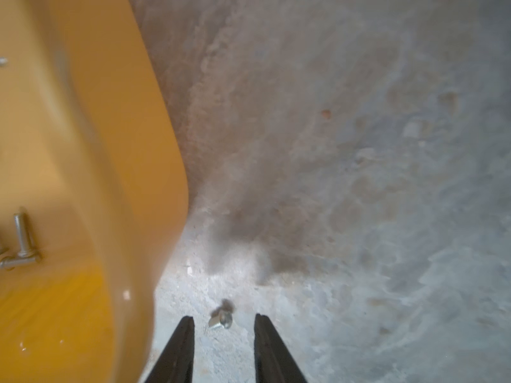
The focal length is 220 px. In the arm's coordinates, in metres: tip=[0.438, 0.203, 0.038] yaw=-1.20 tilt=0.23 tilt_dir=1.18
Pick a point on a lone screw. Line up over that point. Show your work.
Lone screw: pixel (221, 321)
Where the gripper would land: (232, 293)
Gap right in the image ≈ -0.006 m
Gap up in the image ≈ -0.018 m
Image right, in the arm's axes = (cos(yaw), sin(yaw)) = (cos(-1.20), sin(-1.20)) = (0.362, -0.932)
Image up, in the arm's axes = (-sin(yaw), cos(yaw)) = (0.932, 0.362)
Move = gap right · image right + gap up · image up = -0.006 · (0.362, -0.932) + (-0.018) · (0.932, 0.362) = (-0.019, -0.001) m
Target = tip + move = (0.438, 0.203) + (-0.019, -0.001) = (0.419, 0.202) m
Distance to move = √((-0.019)² + (-0.001)²) = 0.019 m
Lined up before the move (within 0.02 m)? 0.019 < 0.02, so yes
